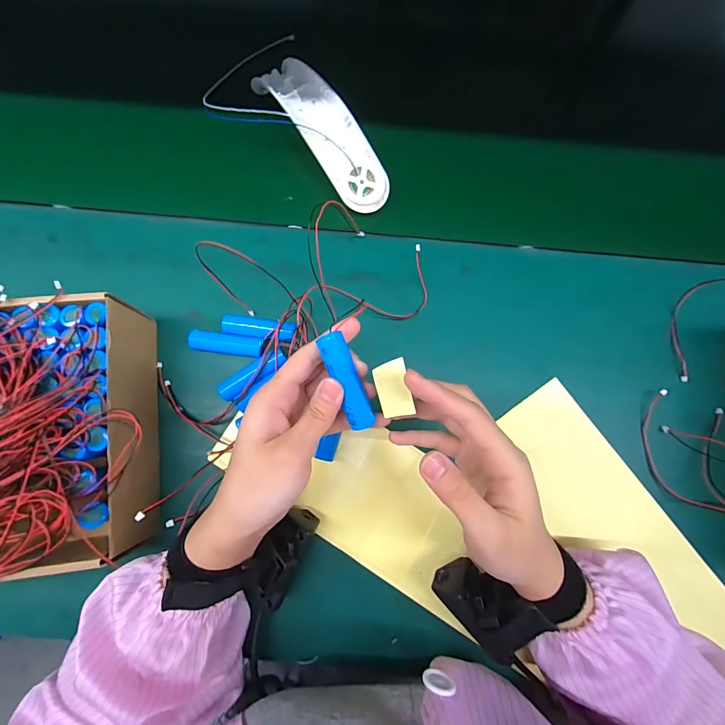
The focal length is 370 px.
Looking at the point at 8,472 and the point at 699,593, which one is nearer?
the point at 8,472

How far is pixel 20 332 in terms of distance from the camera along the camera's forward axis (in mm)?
280

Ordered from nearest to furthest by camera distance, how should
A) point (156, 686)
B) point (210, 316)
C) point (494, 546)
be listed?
point (494, 546)
point (156, 686)
point (210, 316)

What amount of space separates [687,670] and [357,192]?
454mm

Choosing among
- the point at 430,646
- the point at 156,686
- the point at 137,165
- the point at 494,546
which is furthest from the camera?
the point at 137,165

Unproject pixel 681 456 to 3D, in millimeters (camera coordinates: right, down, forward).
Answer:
(287, 85, 331)

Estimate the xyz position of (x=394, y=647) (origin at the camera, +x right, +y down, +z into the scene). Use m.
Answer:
(0.026, 0.237, 0.305)

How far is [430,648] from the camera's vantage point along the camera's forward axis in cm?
30.0

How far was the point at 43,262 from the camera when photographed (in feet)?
1.231

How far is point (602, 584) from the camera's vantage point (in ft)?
0.819

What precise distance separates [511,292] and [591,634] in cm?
28.6

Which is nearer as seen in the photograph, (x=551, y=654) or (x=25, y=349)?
(x=551, y=654)

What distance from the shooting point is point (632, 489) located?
34.2 centimetres

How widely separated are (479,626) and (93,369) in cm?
33.4

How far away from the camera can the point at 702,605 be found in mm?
319

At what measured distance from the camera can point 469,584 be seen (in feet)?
0.853

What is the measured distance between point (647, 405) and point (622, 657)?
0.702ft

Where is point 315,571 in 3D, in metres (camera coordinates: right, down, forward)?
(-0.041, 0.184, 0.322)

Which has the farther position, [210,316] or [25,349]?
[210,316]

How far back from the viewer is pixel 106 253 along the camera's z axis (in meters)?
0.371

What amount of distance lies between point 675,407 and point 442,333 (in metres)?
0.225

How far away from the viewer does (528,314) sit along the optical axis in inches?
14.93

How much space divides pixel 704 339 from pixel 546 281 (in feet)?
0.497
